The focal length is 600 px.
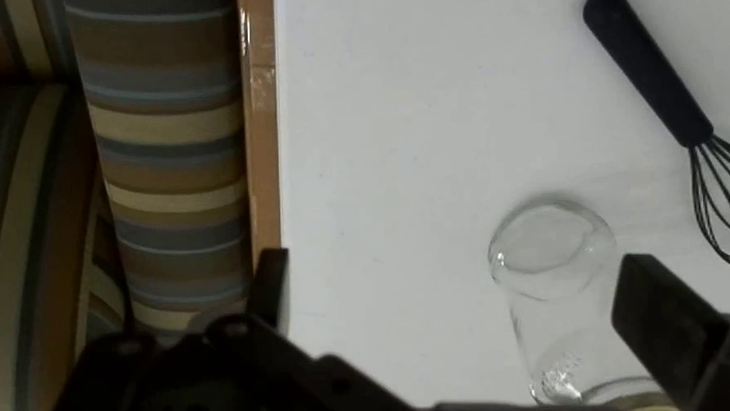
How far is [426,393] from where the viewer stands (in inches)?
23.23

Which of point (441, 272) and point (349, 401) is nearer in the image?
point (349, 401)

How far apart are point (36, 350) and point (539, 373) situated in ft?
1.375

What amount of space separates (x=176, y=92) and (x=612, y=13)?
308mm

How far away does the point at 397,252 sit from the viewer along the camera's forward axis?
0.479 meters

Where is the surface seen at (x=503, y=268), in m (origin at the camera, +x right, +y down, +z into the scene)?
(0.111, 0.050, 0.486)

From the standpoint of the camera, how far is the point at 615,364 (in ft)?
1.107

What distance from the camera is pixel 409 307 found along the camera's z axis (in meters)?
0.517

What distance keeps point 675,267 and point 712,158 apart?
4.22 inches

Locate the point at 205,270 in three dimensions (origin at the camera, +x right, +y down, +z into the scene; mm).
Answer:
(-148, 61, 556)

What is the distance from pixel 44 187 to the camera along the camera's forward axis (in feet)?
1.842

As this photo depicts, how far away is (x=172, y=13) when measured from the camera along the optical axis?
1.397 ft

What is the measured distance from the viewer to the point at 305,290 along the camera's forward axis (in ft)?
1.648

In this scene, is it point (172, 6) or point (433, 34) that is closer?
point (433, 34)

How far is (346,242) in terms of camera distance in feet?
1.549

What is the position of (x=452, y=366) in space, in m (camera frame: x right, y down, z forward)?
(0.082, 0.150, 0.566)

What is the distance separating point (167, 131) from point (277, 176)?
0.101 metres

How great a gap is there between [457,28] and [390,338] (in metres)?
0.284

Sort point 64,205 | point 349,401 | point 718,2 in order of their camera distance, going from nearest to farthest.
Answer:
point 349,401, point 718,2, point 64,205

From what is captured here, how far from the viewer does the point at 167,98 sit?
461 mm

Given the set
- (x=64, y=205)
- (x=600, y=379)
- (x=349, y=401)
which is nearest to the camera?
(x=349, y=401)

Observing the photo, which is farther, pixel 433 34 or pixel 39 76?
pixel 39 76
